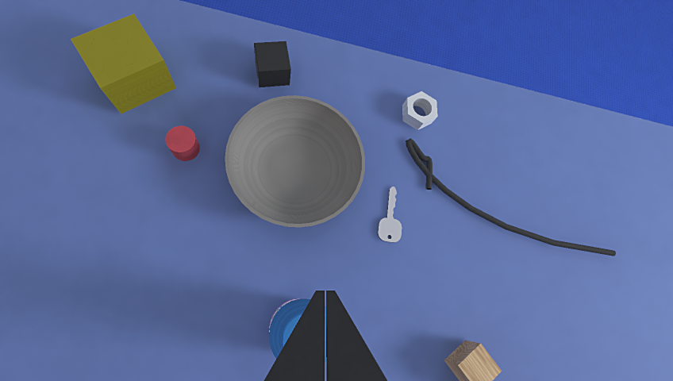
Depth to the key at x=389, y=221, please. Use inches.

15.0 inches.

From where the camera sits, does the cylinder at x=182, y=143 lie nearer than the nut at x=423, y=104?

Yep.

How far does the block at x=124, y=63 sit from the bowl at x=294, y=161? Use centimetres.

16.9 centimetres.

